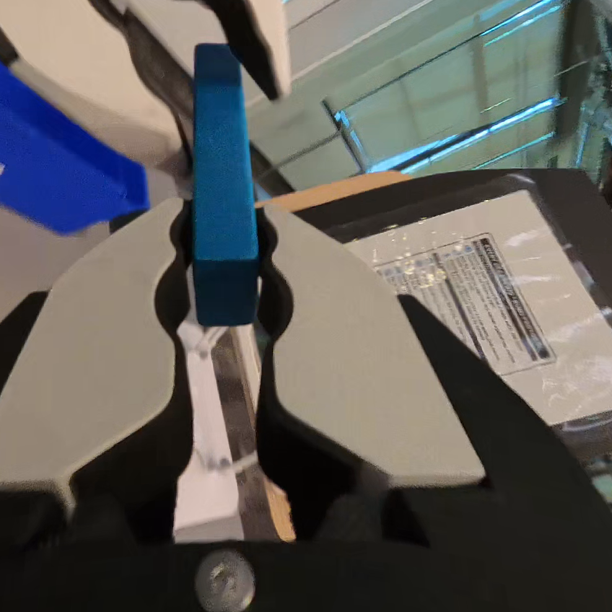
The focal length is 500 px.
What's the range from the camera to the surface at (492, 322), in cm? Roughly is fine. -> About 48 cm.
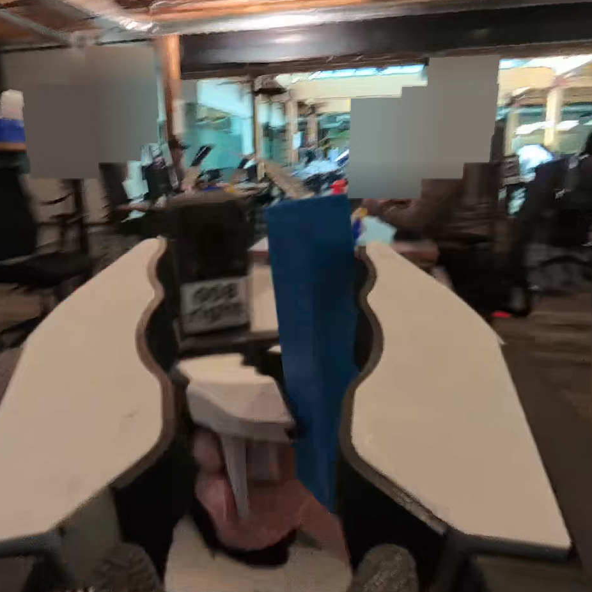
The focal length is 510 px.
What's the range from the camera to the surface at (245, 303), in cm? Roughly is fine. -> About 30 cm.
